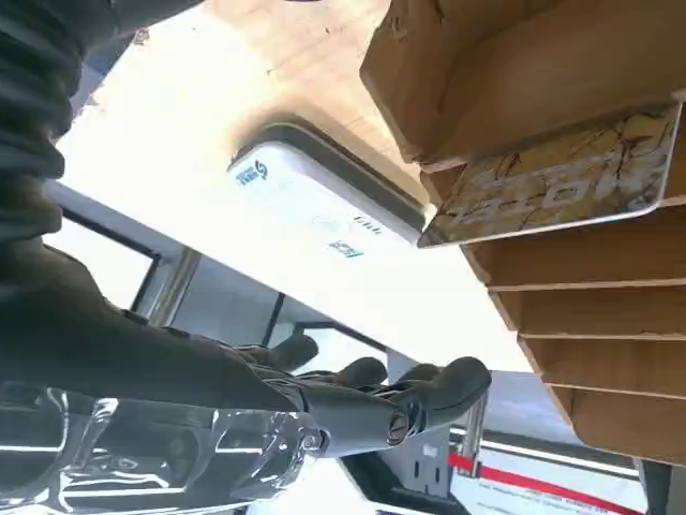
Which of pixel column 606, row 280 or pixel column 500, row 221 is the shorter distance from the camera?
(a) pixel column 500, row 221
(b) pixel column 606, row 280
(a) pixel column 500, row 221
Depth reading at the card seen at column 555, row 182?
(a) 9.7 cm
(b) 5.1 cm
(a) 9.7 cm
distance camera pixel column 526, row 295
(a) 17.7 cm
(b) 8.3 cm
(a) 17.7 cm
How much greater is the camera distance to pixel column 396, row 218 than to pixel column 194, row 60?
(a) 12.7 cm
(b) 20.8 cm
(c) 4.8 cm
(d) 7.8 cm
(c) 4.8 cm
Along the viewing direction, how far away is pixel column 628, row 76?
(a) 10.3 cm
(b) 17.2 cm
(a) 10.3 cm
